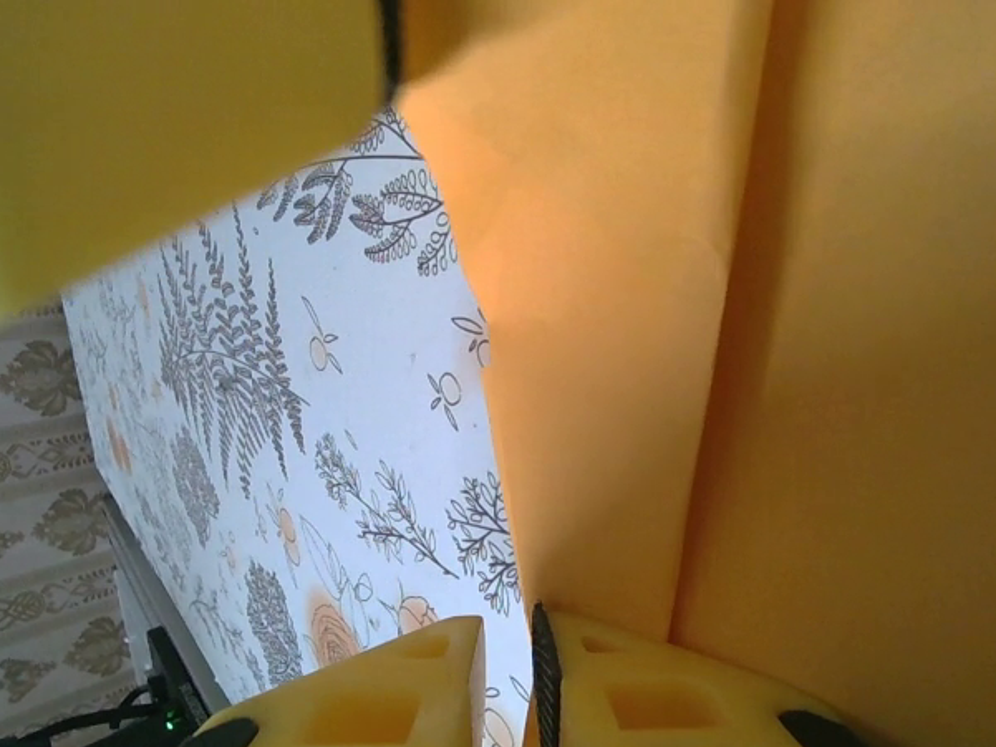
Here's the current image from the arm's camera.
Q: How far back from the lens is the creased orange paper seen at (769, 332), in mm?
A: The creased orange paper seen at (769, 332) sits about 61 millimeters away.
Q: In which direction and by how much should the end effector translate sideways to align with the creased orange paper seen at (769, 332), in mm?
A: Roughly 24 millimeters to the right for the creased orange paper seen at (769, 332).
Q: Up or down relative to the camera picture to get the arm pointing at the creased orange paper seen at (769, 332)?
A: Up from the camera's view.
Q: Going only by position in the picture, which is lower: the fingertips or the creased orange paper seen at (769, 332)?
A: The fingertips are lower in the picture.
